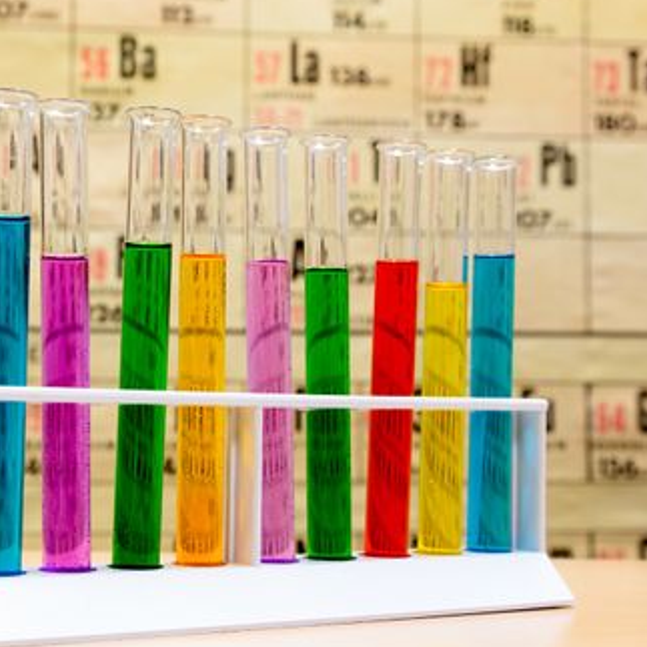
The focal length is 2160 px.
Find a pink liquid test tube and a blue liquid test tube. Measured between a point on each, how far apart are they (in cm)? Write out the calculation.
Pink liquid test tube: pixel (65, 337), depth ~ 66.7 cm
Blue liquid test tube: pixel (3, 329), depth ~ 65.3 cm
Difference across the image ~ 1.8 cm
Depth difference = 66.7 - 65.3 = 1.4 cm
Straight-line distance = sqrt(difference across the image**2 + depth difference**2) = sqrt(1.8**2 + 1.4**2) = 2.3 cm
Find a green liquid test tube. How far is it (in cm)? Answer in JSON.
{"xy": [145, 341], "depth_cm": 67.5}
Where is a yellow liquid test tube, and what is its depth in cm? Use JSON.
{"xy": [203, 341], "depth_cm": 68.8}
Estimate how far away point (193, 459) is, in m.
0.68
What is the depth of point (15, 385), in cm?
65.3
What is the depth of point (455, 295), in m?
0.74
